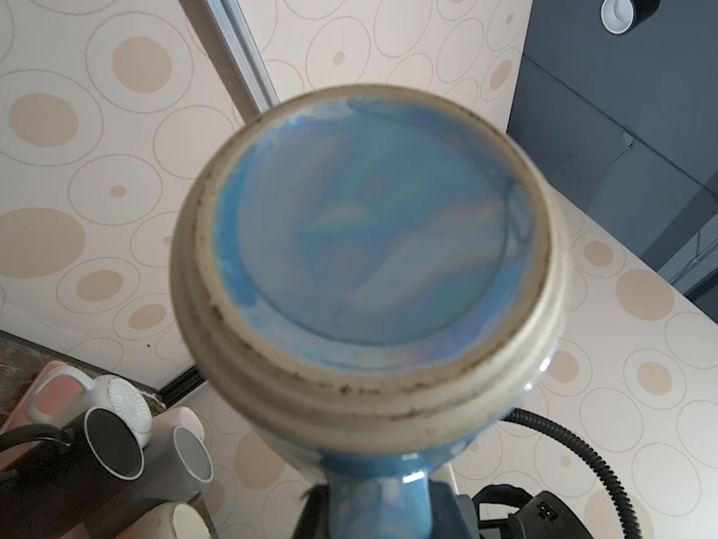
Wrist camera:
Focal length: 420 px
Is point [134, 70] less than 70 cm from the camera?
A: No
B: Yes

B

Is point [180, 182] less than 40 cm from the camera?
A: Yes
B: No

B

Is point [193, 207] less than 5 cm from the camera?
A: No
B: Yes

A

